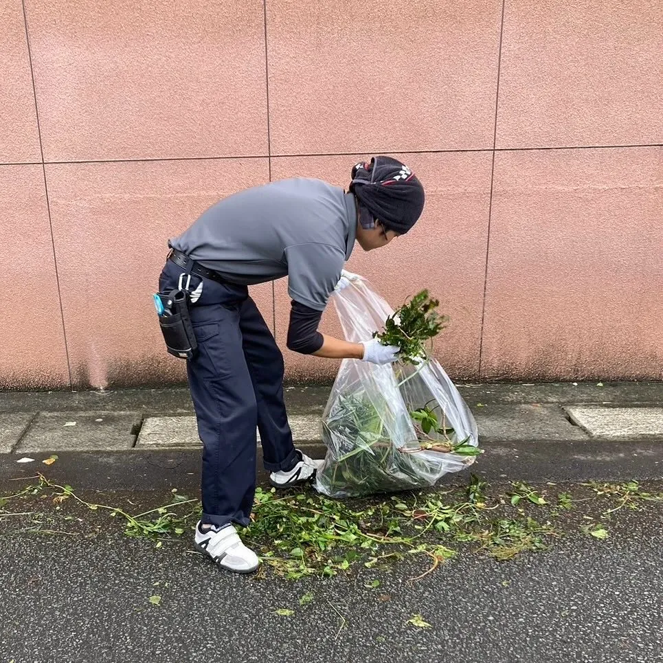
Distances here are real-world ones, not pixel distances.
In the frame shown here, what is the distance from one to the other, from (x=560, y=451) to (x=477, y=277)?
4.33ft

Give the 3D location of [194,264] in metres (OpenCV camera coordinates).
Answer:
(-0.52, -0.25, 2.17)

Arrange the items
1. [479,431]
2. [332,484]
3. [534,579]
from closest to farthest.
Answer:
[534,579], [332,484], [479,431]

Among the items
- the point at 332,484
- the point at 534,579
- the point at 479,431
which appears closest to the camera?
the point at 534,579

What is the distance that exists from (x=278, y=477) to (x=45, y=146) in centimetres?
261

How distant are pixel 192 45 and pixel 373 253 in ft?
5.60

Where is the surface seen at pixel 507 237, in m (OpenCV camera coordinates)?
(1.18, -0.63, 3.86)

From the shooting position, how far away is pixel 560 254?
3.90 metres

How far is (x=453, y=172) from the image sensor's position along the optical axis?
3738 millimetres

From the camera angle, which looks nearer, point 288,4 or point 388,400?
point 388,400

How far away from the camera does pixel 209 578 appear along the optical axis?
2.21 metres

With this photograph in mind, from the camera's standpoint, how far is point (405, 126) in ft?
12.0

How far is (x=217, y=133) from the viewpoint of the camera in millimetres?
3652

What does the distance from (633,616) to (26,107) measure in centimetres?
414

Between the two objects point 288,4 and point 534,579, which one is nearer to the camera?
point 534,579

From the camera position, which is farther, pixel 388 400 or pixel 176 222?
pixel 176 222

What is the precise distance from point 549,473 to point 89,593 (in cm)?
218

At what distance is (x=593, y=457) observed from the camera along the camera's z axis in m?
3.07

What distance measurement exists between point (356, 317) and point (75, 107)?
7.83ft

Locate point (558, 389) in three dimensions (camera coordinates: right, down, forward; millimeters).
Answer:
(1593, 404, 4016)

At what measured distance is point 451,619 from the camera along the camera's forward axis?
2.00m

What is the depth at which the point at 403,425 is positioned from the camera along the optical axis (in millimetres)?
2518

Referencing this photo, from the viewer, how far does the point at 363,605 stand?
81.2 inches
